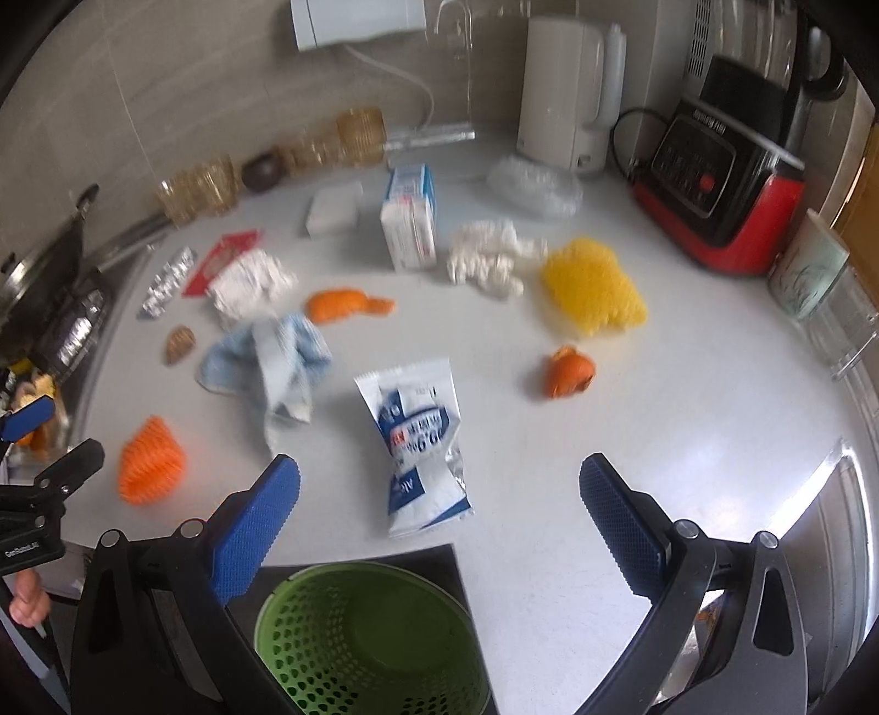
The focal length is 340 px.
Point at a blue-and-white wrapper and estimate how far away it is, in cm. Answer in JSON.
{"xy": [418, 440], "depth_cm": 18.7}
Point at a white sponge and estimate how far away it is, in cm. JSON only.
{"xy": [333, 209], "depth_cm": 36.2}
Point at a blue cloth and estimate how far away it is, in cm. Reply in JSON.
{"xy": [270, 363], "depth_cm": 19.2}
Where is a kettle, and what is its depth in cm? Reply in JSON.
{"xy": [566, 88], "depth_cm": 31.5}
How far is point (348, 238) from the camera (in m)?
0.36
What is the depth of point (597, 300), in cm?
23.7
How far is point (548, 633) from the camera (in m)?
0.15
